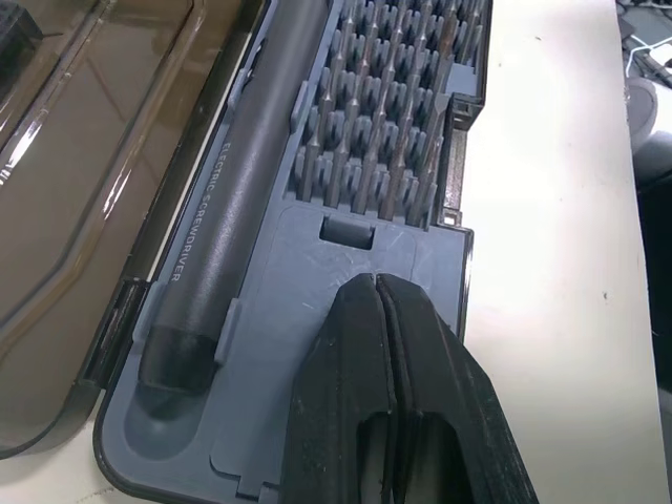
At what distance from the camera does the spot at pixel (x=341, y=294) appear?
Approximately 8.5 cm.
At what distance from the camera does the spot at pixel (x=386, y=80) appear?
Approximately 12.8 cm.
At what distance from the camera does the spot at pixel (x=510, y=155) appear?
Approximately 15.1 cm.
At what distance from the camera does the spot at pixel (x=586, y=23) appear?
Approximately 18.3 cm.
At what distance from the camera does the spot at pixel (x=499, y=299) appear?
Approximately 13.0 cm.
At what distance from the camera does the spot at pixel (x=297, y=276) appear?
Approximately 10.1 cm.
